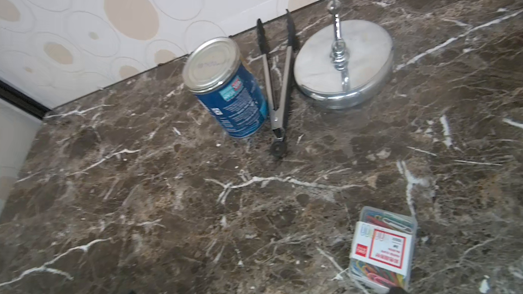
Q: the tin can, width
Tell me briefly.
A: In reality, the tin can is 7.6 cm wide.
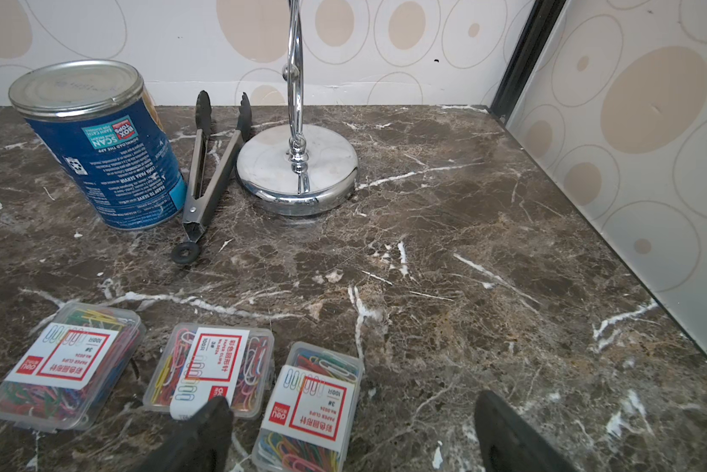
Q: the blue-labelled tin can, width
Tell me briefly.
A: In reality, the blue-labelled tin can is 8.3 cm wide.
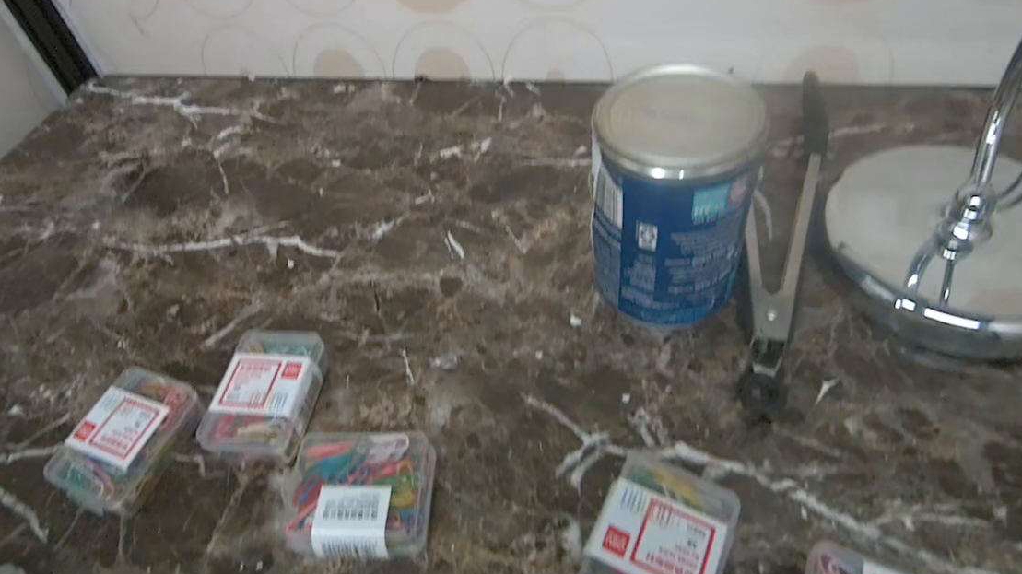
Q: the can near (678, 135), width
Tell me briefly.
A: In reality, the can near (678, 135) is 7.8 cm wide.
